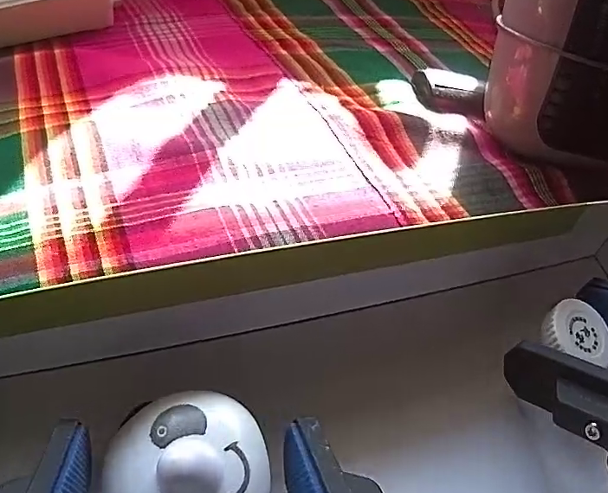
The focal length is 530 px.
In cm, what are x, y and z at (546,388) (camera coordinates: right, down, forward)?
(7.2, 3.8, 14.0)

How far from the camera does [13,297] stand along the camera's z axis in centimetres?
10.4

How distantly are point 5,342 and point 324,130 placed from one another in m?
0.155

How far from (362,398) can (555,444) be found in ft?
0.223

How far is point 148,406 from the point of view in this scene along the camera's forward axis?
116mm

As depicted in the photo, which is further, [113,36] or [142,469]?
[113,36]

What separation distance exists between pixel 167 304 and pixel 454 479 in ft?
0.301

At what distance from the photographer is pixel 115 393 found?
0.424 feet

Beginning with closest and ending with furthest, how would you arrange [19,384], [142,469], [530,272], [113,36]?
[142,469] < [19,384] < [530,272] < [113,36]

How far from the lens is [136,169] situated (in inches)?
7.33

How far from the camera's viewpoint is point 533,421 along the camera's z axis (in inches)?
5.97

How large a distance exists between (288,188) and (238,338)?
2.71 inches

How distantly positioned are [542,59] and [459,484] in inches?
6.61

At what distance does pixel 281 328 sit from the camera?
152 millimetres

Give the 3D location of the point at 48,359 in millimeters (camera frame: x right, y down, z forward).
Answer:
(-66, 29, 125)

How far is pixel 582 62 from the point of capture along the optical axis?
0.196m

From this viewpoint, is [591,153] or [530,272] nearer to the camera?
[530,272]

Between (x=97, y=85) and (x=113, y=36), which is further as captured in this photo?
(x=113, y=36)

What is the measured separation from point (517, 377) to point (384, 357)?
42 millimetres

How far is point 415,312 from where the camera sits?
0.166 m

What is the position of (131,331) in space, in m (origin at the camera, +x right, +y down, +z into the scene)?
(-0.043, 0.022, 0.129)

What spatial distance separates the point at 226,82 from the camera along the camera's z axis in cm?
23.7

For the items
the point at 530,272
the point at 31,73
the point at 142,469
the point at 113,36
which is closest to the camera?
the point at 142,469
